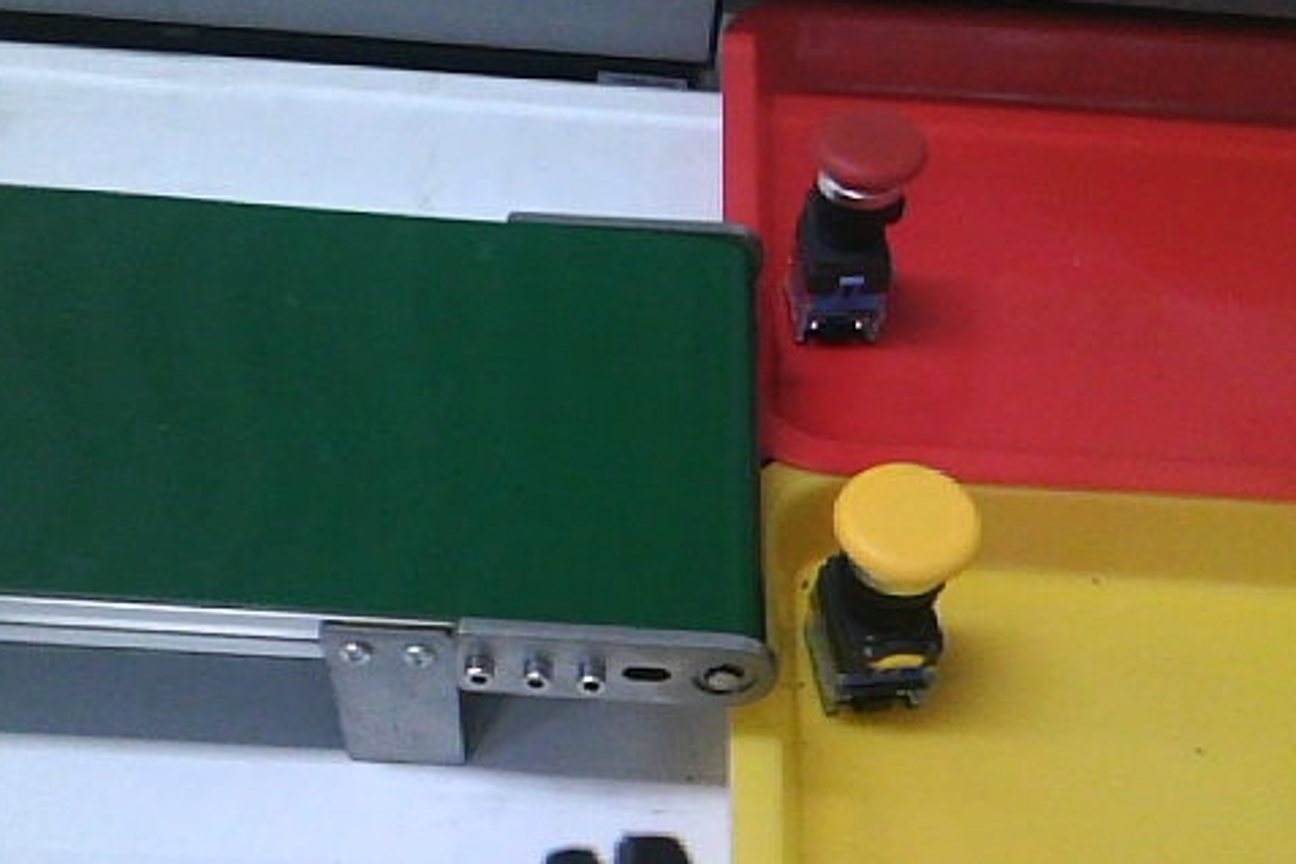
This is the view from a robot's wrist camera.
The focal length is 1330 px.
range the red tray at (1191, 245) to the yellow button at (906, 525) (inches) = 10.3
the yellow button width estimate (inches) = 1.4
